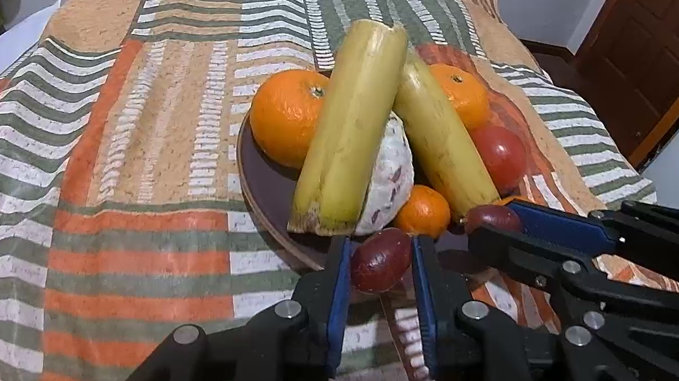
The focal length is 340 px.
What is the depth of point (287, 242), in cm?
15.1
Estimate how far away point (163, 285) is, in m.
0.136
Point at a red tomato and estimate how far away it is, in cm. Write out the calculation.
Pixel: (501, 150)
Edges: (488, 123), (518, 183)
Span in the image = √((518 − 488)² + (183 − 123)²) = 67 px
Actual span ≈ 4.5 cm
Depth = focal length × actual span ÷ span in the image = 340 × 4.5 ÷ 67 = 22.8 cm
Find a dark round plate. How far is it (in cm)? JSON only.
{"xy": [268, 183], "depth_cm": 17.9}
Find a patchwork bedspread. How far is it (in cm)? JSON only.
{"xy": [100, 225], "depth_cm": 13.7}
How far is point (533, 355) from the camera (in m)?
0.064
